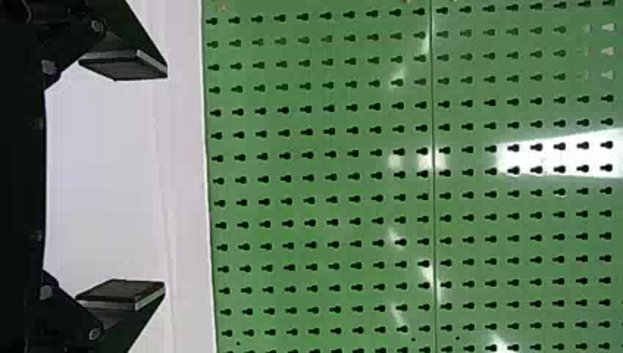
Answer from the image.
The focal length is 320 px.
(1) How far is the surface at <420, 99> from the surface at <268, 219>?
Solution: about 43.8 centimeters
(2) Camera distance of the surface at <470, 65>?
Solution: about 70.0 centimeters
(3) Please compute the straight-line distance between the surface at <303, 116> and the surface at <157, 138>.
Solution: about 32.9 centimeters
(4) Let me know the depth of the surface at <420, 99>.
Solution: about 70.5 centimeters
